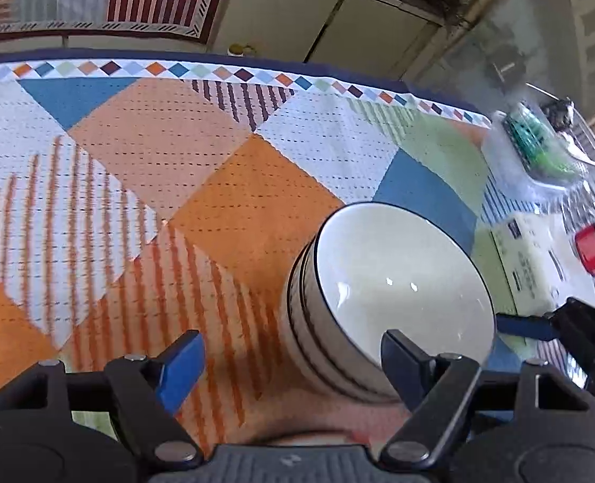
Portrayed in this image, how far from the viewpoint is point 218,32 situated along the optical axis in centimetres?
104.3

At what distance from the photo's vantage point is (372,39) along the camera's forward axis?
1.186 metres

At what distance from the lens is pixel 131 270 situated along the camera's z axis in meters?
0.251

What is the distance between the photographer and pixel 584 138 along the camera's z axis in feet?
1.510

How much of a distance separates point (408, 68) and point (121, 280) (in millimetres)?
1346

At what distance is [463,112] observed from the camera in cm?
52.2

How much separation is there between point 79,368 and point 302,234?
0.195 m

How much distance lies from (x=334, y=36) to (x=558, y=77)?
0.711 metres

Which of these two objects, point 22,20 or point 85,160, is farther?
point 22,20

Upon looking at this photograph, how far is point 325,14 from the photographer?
1.063 metres

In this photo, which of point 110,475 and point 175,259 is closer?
point 110,475

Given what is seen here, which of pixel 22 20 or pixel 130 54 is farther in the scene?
pixel 22 20

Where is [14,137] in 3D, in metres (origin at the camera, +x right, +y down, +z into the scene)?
(-0.229, -0.086, 0.254)

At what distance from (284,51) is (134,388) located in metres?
1.264

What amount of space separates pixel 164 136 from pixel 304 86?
0.173 metres

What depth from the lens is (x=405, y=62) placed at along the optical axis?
130.0 centimetres

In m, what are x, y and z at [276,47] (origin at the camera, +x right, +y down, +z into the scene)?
(-0.064, -0.612, 1.148)

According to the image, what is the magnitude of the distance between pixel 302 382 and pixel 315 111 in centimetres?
26.6

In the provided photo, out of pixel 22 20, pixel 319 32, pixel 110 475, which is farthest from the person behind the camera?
pixel 319 32

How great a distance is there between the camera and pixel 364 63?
1282 mm

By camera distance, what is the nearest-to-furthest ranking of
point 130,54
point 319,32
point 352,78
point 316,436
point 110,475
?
point 110,475 → point 316,436 → point 130,54 → point 352,78 → point 319,32

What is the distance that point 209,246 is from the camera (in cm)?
28.1

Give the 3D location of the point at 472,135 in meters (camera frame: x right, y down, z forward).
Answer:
(0.243, -0.147, 0.499)
